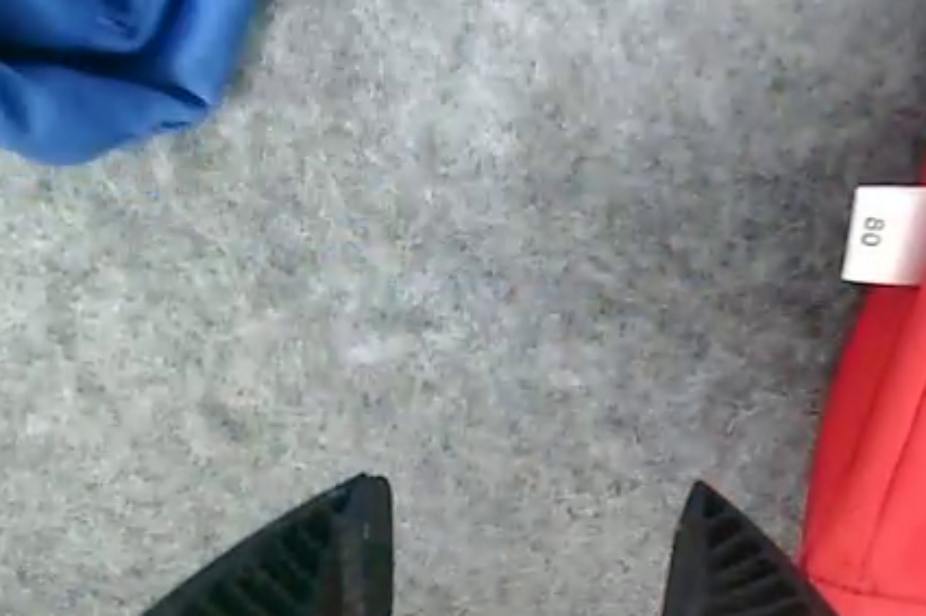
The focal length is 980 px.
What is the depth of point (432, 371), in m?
0.175
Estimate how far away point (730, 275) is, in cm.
17.0
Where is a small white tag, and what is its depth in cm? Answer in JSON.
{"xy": [896, 231], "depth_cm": 14.5}
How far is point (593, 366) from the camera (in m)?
0.176
